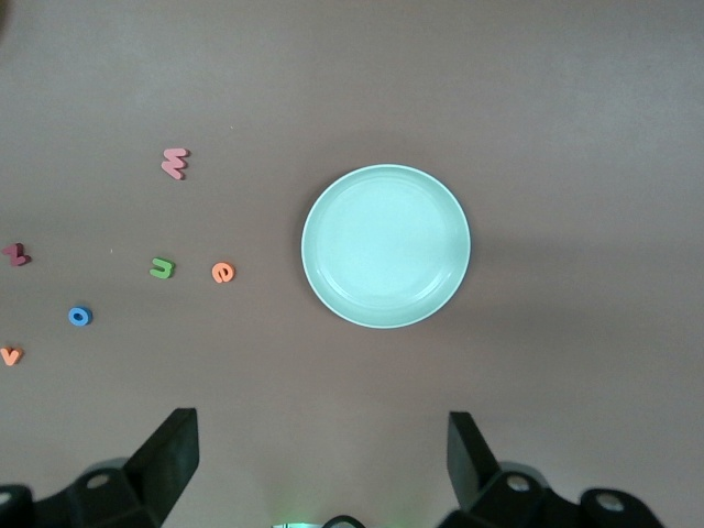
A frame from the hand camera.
- depth of the point at x=67, y=127
A rough figure will do.
- About 19 inches
- quick q: the point at x=56, y=265 under 40 inches from the cam? Yes or no?
- Yes
- Compute the norm of the vector from the point at x=673, y=165 to the point at x=285, y=19. A rough figure will do.
- About 19 inches
